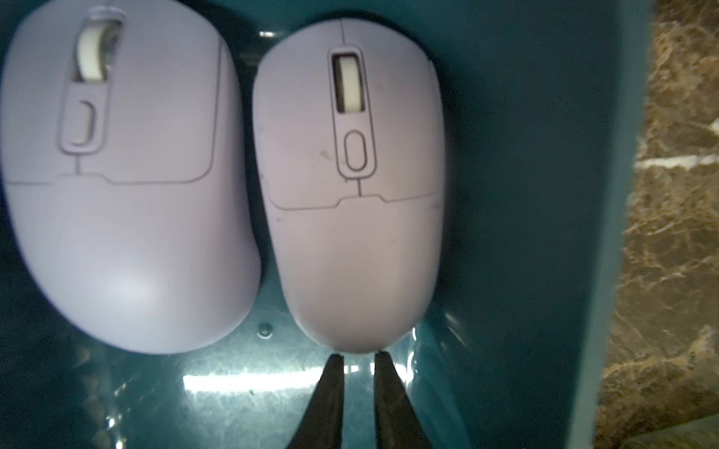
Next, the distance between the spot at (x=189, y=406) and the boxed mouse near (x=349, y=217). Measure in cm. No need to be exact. That's roughly 11cm.
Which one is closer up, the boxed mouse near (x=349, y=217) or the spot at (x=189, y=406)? The boxed mouse near (x=349, y=217) is closest.
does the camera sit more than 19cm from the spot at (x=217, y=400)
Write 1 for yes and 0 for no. 0
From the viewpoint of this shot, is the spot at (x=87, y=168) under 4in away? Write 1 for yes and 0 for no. 1
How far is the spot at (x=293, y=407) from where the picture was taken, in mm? It's about 116mm away.
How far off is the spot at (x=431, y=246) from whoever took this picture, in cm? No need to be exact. Roughly 8cm from the viewpoint.
